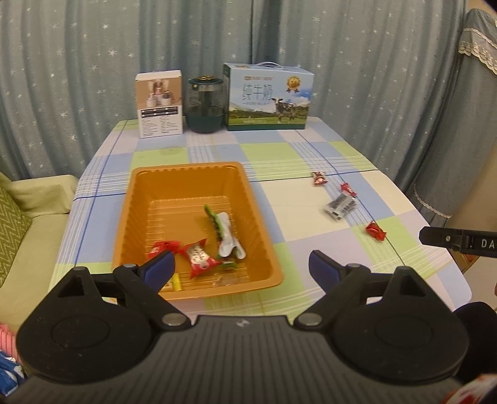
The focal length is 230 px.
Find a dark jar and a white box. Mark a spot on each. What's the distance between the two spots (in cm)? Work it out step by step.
Dark jar: pixel (204, 104), depth ≈ 62.8 cm
White box: pixel (159, 103), depth ≈ 59.9 cm
Offset across the image ≈ 12.9 cm
Depth offset = 62.8 − 59.9 = 2.9 cm
Distance = √(offset across the image² + depth offset²) = √(12.9² + 2.9²) = 13.2 cm
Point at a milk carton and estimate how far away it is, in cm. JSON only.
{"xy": [266, 96], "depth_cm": 66.9}
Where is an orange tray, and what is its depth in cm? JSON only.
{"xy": [130, 217], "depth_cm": 33.2}
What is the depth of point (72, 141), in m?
0.778
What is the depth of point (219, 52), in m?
0.697
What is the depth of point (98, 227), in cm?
37.7
